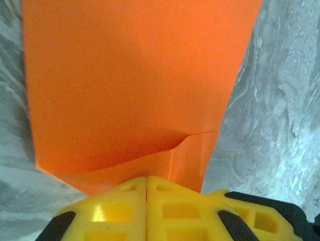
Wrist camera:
<question>How long is a straight line from the fingertips to the orange paper sheet near 133,66, in cm?</question>
<answer>5.2</answer>
